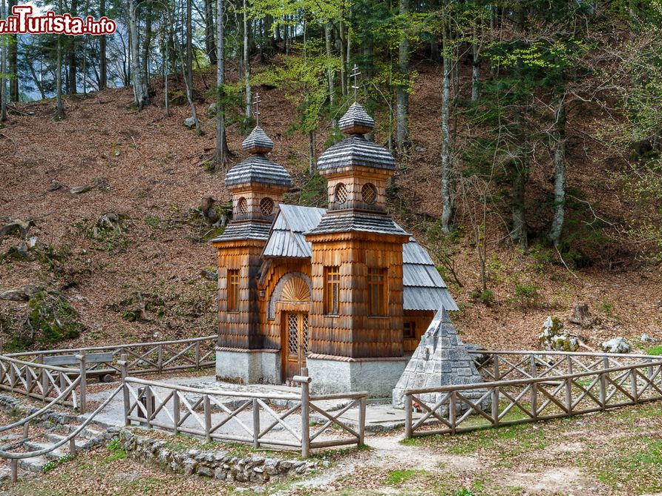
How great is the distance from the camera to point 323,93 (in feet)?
91.9

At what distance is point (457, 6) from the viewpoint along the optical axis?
25.7 metres

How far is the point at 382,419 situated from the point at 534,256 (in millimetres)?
14064

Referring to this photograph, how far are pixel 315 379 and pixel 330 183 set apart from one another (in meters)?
4.97

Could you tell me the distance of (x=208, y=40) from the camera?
47549 mm

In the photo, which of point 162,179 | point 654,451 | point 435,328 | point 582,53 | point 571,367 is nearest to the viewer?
point 654,451

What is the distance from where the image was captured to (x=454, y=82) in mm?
31250

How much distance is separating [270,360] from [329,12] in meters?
14.0

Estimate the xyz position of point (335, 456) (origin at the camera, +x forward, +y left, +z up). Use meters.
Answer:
(11.00, -0.08, -3.42)

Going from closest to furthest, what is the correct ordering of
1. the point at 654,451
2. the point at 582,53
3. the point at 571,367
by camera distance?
the point at 654,451 → the point at 571,367 → the point at 582,53

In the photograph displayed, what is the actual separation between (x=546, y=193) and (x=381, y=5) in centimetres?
1063

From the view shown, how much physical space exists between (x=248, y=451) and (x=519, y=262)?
1696 cm

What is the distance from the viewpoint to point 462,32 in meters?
24.6

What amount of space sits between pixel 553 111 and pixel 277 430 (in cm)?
1792

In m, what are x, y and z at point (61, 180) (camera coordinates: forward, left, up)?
(30.96, 12.38, 3.11)

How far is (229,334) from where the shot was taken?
1939 cm

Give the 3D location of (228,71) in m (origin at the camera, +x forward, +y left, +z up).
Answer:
(46.26, 7.03, 12.16)

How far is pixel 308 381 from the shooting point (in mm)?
11073

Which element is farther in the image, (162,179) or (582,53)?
(162,179)

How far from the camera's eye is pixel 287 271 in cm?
1843

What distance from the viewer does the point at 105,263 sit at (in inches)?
1011

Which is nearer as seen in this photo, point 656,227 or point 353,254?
point 353,254

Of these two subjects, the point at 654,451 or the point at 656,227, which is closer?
the point at 654,451
